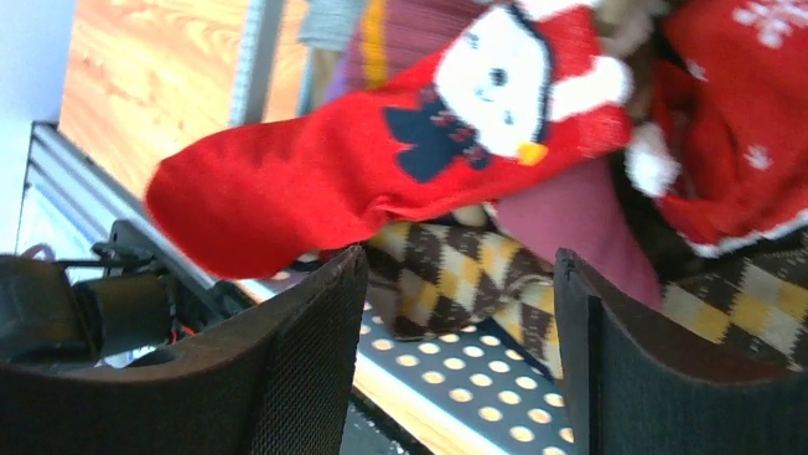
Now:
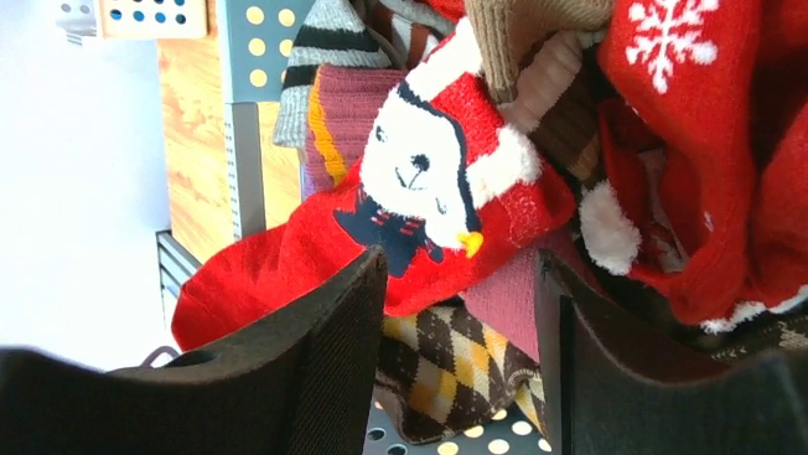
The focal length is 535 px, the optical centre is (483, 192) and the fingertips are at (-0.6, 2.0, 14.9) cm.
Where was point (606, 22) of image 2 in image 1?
out of view
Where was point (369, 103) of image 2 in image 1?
[431, 18]
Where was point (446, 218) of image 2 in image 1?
[511, 128]
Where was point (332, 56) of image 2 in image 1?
out of view
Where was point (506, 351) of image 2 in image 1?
[511, 262]
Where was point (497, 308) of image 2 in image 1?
[528, 215]
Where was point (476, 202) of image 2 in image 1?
[552, 116]
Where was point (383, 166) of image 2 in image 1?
[465, 72]
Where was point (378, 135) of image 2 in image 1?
[472, 43]
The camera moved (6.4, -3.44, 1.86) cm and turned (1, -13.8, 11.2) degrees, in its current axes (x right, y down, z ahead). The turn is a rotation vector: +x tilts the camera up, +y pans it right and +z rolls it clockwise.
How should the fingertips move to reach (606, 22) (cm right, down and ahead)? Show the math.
Same point in image 1: out of view, so can't triangulate
Depth ≈ 13.7 cm
Right of the camera = (x - centre x) × depth / focal length = (606 - 483) × 13.7 / 535 = 3.1 cm
Down from the camera = (y - centre y) × depth / focal length = (22 - 192) × 13.7 / 535 = -4.4 cm
Offset = (right, down, depth) - fingertips = (3.1, -4.4, 13.7) - (-0.6, 2.0, 14.9) = (3.7, -6.4, -1.2) cm
Between the fingers? no
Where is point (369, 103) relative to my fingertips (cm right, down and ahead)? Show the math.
Same point in image 1: (431, 18)
Lens distortion: small
With the camera's turn undone = (431, 18) rotated by (-1, 13.8, -11.2) degrees = (528, 29)
Parallax in x = 528 - 369 = 159 px
Pixels from centre = 528 - 483 = 45 px
Depth = (focal length × move right - pixels from centre × move ahead) / parallax = (535 × 6.4 - 45 × 1.86) / 159 = (3424 - 83.7) / 159 = 3340.3 / 159 = 21.0 cm
Right of the camera = (x - centre x) × depth / focal length = (369 - 483) × 21.0 / 535 = -4.5 cm
Down from the camera = (y - centre y) × depth / focal length = (103 - 192) × 21.0 / 535 = -3.5 cm
Offset = (right, down, depth) - fingertips = (-4.5, -3.5, 21.0) - (-0.6, 2.0, 14.9) = (-3.9, -5.5, 6.1) cm
Between the fingers? no
